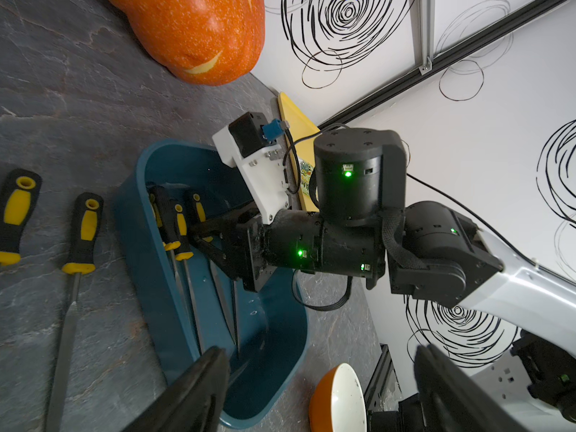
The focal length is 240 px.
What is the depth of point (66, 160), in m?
0.199
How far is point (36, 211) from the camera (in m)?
0.174
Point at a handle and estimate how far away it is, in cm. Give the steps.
Location: (86, 218)
Edges: (77, 272), (92, 193)
Apparent span = √((92 - 77)² + (272 - 193)²) = 80 px
Real span ≈ 6.0 cm
Depth = focal length × real span / apparent span = 240 × 6.0 / 80 = 18.0 cm
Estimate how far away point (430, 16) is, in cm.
59.1
